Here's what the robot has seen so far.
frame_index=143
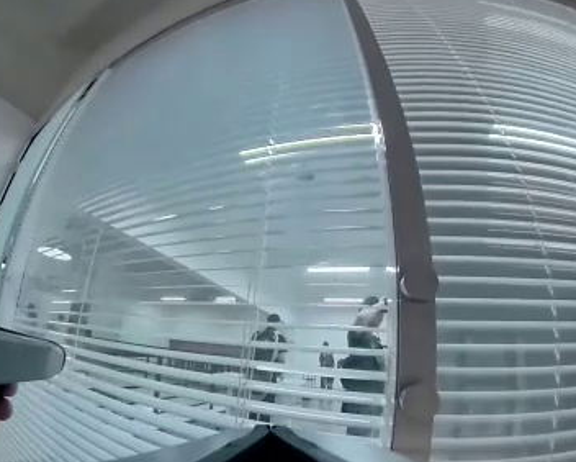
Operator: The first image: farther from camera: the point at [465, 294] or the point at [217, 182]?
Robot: Of the point at [465, 294] and the point at [217, 182], the one farther from the camera is the point at [217, 182].
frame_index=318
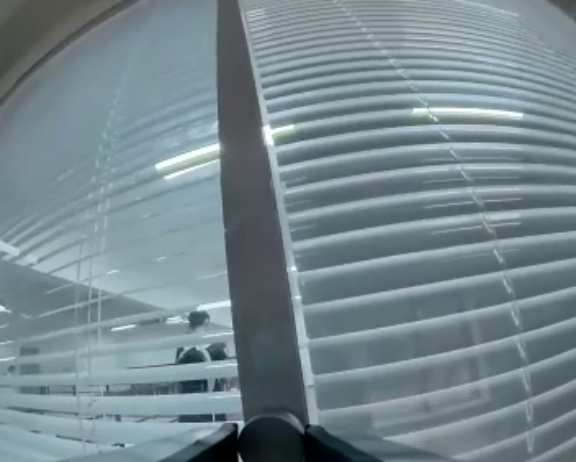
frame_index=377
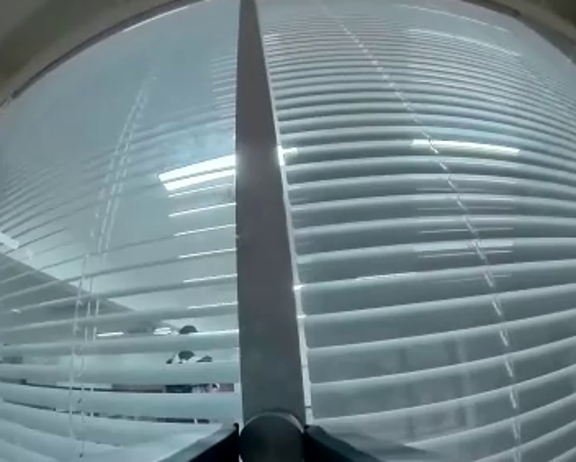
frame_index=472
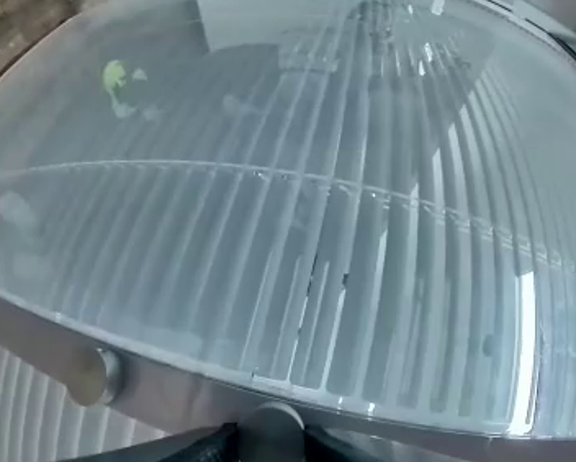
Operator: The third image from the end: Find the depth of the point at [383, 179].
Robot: Looking through the camera, the point at [383, 179] is about 17 cm away.
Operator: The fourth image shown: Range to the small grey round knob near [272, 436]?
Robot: Seen from the camera, the small grey round knob near [272, 436] lies at a depth of 8 cm.
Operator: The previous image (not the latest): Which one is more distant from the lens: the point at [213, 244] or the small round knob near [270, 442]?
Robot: Depth comparison of the point at [213, 244] and the small round knob near [270, 442]: the farther is the point at [213, 244].
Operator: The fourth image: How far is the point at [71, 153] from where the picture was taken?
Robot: Looking through the camera, the point at [71, 153] is about 23 cm away.
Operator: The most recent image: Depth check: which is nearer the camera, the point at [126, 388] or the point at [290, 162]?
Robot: Looking at the point at [126, 388] and the point at [290, 162], what sits nearer the lens is the point at [126, 388].
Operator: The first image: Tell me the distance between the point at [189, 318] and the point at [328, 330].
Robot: The actual distance between the point at [189, 318] and the point at [328, 330] is close to 17 cm.
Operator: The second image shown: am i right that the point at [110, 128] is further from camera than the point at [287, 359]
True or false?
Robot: True
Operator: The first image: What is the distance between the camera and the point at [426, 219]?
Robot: Seen from the camera, the point at [426, 219] lies at a depth of 23 cm.
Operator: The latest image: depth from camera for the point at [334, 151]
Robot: Relative to the camera, the point at [334, 151] sits at a depth of 20 cm.
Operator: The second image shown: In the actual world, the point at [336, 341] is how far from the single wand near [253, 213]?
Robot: As the crow flies, the point at [336, 341] to the single wand near [253, 213] is 9 cm.
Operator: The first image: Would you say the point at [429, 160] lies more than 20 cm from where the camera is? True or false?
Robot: True
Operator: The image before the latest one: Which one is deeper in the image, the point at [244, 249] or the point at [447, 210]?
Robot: Seen from the camera, of the point at [447, 210] and the point at [244, 249] the further one is the point at [447, 210].
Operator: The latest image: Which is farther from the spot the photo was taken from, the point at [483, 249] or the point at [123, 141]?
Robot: Of the point at [483, 249] and the point at [123, 141], the one sitting further away is the point at [123, 141].
